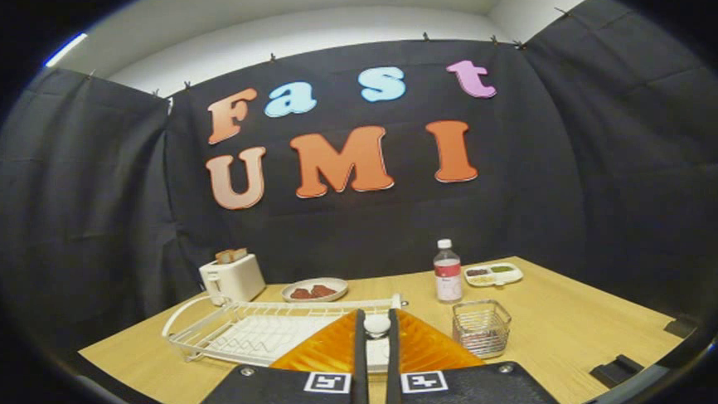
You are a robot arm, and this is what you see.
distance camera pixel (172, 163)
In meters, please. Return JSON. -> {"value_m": 0.952}
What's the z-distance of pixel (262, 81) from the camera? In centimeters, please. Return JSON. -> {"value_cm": 93.5}
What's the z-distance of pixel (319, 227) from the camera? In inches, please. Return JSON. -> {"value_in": 35.4}
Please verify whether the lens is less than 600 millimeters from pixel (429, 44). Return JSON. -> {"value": false}
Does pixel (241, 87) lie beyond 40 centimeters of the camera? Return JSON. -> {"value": true}
